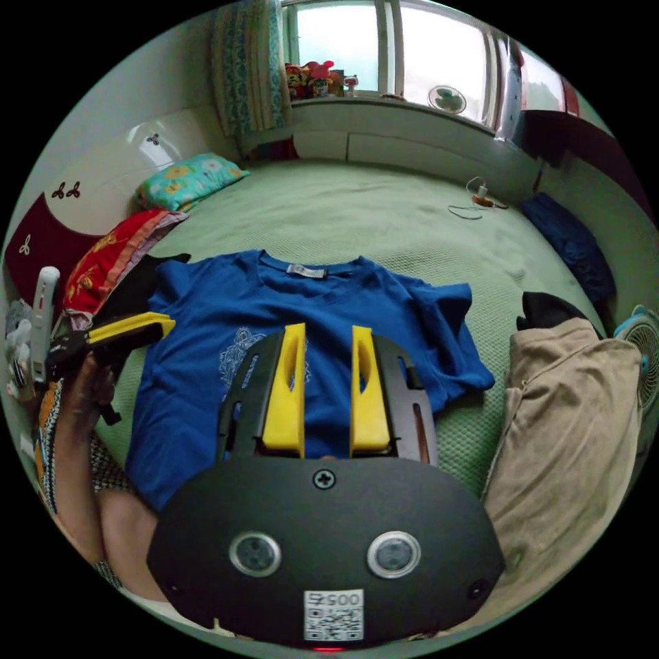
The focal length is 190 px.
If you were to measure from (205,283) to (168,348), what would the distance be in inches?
5.87

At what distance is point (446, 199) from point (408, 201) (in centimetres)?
24.6

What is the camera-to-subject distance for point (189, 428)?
207mm

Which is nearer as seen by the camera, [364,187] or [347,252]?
[347,252]

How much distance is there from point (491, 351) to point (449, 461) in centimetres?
17.7

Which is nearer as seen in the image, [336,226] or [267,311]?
[267,311]

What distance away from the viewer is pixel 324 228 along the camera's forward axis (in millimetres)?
436

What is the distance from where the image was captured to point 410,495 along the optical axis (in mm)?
39

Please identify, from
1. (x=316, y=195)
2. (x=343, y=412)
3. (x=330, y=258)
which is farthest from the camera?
(x=316, y=195)

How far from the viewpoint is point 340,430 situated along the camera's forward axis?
20.6cm

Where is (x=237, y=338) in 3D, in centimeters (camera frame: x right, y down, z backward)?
(-14.1, 0.8, -27.9)

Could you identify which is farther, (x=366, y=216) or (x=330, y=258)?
(x=366, y=216)

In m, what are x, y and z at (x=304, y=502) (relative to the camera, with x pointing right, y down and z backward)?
(-0.007, 0.045, -0.039)

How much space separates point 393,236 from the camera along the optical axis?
0.415 metres

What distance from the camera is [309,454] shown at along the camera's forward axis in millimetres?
194

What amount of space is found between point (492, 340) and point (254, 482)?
0.355 meters

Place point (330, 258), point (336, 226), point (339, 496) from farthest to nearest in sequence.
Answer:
point (336, 226)
point (330, 258)
point (339, 496)

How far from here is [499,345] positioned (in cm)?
24.0

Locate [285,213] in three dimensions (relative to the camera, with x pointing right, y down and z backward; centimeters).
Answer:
(-12.8, -35.0, -49.7)

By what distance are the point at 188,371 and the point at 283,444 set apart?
0.280 metres

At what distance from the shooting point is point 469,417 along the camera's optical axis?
19.4 centimetres

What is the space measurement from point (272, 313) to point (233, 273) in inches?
5.74

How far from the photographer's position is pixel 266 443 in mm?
60
